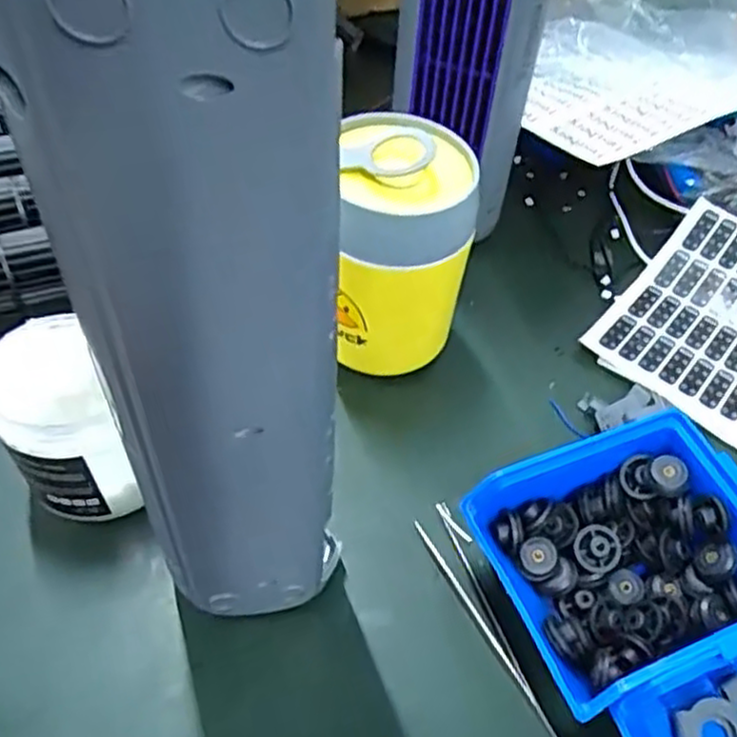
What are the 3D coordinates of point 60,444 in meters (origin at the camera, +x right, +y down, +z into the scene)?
(-0.139, 0.036, 0.351)

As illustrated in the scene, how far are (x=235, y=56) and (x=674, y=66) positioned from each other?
0.564 meters

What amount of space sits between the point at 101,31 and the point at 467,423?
0.338 metres

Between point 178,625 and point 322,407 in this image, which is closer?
point 322,407

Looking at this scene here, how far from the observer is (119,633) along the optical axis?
365 millimetres

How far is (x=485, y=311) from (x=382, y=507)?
17.5cm

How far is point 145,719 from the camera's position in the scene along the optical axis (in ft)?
1.093

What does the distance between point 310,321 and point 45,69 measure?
111 millimetres

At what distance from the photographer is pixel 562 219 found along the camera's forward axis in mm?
591

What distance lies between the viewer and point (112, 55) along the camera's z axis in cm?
15.9

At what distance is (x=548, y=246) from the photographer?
0.569 m

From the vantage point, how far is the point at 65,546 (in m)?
0.400

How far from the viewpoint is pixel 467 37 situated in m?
0.453

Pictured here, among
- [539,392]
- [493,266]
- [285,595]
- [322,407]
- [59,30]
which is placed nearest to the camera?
[59,30]

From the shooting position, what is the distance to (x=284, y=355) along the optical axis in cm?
26.6

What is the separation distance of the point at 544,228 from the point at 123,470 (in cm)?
37.2

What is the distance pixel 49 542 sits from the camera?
15.88 inches

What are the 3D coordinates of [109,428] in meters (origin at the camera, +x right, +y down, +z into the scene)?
(-0.118, 0.029, 0.354)

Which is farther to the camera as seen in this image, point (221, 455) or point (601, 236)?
point (601, 236)

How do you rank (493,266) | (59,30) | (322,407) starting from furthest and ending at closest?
(493,266)
(322,407)
(59,30)

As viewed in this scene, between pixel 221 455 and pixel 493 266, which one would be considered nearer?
pixel 221 455

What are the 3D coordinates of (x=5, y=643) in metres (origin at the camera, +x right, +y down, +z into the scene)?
(-0.174, 0.134, 0.367)

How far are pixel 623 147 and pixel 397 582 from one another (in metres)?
0.321
